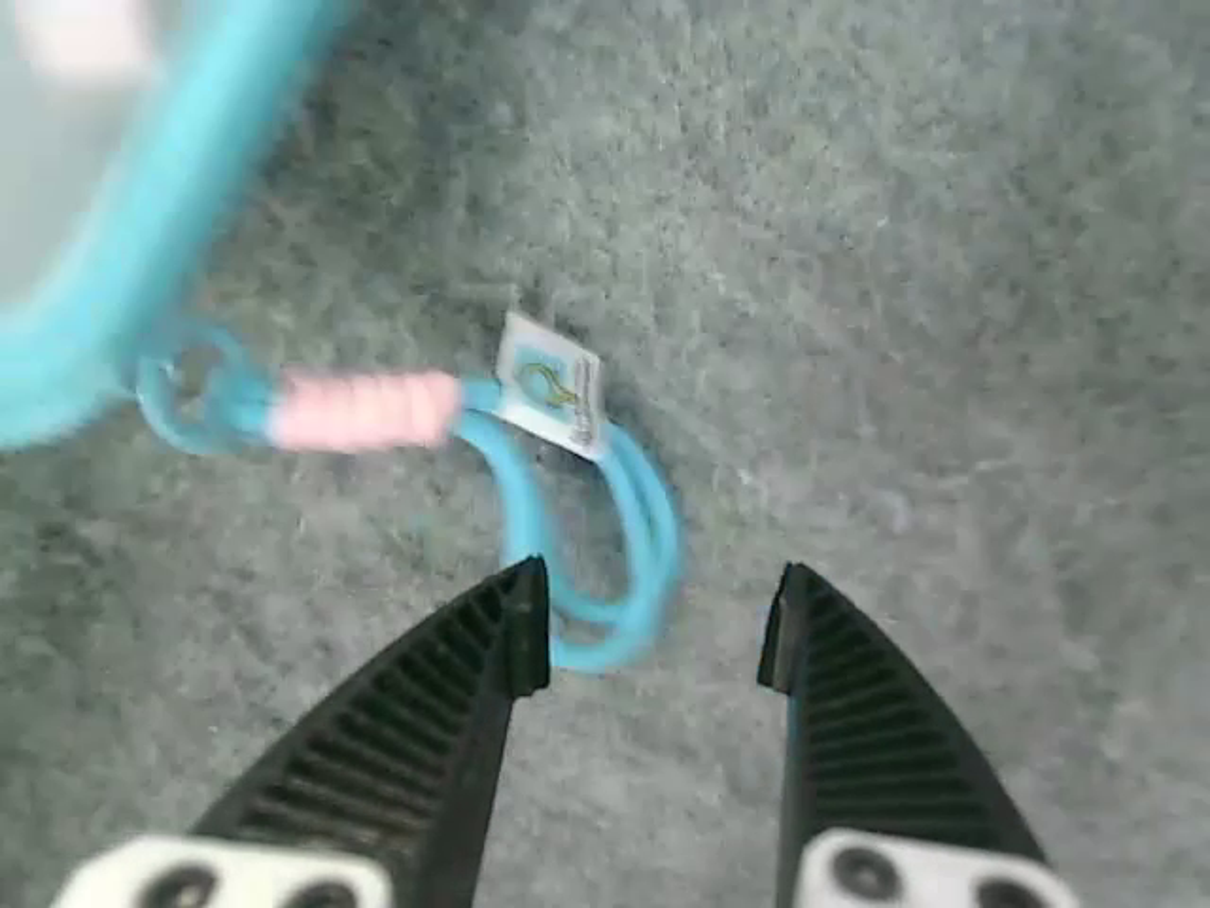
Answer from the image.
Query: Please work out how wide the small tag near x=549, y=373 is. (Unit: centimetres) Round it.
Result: 3
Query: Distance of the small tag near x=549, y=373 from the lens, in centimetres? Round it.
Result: 21
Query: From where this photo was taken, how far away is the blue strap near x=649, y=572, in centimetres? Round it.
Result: 22
